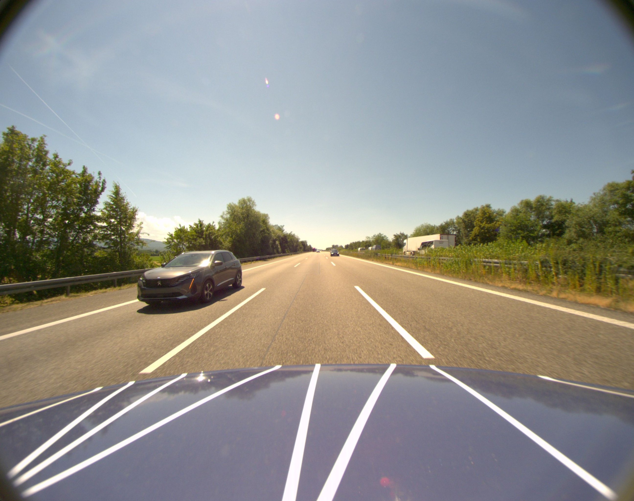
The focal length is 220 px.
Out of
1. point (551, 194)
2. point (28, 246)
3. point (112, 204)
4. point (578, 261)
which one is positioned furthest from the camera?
point (551, 194)

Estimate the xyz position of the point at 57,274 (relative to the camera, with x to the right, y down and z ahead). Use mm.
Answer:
(-12861, 1034, 10971)

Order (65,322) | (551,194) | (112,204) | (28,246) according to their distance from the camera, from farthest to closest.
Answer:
(551,194), (112,204), (28,246), (65,322)

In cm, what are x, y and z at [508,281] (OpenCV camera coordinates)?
(760, 112, 891)

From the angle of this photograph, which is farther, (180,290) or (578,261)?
(578,261)

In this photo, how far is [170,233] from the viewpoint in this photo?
23.5 m

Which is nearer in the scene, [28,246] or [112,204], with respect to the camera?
[28,246]

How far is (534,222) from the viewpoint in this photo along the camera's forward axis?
3228 centimetres

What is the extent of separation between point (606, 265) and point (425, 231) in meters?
58.9

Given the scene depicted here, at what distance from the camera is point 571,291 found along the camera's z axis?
6788 mm

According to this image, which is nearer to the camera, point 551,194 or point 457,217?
point 551,194

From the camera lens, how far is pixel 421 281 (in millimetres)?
10279

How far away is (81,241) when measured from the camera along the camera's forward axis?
12540 millimetres

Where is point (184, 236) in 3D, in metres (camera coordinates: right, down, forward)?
(-14.59, -1.80, 24.20)

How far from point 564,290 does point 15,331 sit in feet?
47.5

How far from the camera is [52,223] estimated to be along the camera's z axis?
432 inches

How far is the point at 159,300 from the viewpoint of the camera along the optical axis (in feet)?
20.3

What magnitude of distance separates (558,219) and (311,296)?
4031 centimetres

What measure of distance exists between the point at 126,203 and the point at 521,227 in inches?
1773

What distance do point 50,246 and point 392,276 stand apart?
17760mm

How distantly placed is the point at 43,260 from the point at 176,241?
532 inches

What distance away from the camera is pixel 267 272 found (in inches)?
653

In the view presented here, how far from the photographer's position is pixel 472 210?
151 feet
